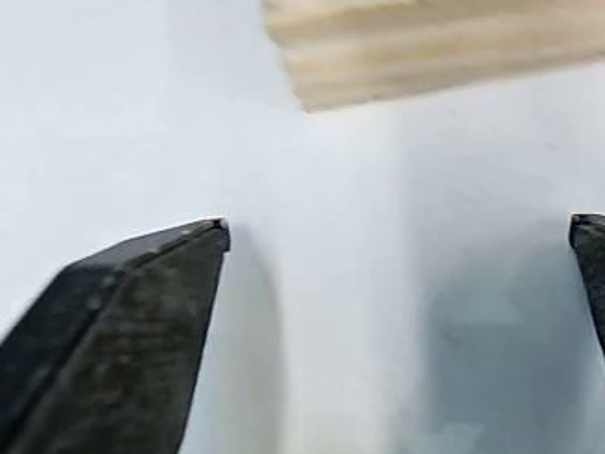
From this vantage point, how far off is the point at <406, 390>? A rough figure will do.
10 cm.
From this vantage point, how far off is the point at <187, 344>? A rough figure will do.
9 cm.
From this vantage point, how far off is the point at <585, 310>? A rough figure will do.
9 cm.
